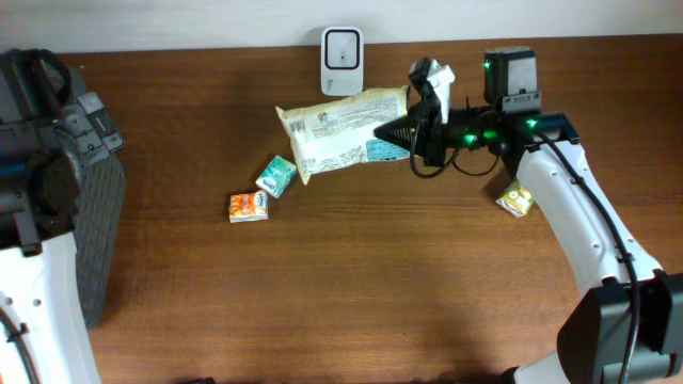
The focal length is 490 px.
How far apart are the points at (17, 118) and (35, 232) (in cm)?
9.9
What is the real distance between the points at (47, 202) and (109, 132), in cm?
20.6
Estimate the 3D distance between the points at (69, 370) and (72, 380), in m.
0.007
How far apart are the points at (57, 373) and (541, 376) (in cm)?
53.7
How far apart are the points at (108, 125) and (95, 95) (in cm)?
3.4
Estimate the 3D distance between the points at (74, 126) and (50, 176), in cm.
16.7
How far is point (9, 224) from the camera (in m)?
0.343
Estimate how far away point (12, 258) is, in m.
0.346
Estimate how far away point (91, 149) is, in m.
0.524
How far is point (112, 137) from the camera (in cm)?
54.9
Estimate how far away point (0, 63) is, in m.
0.370
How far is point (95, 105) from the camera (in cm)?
53.8
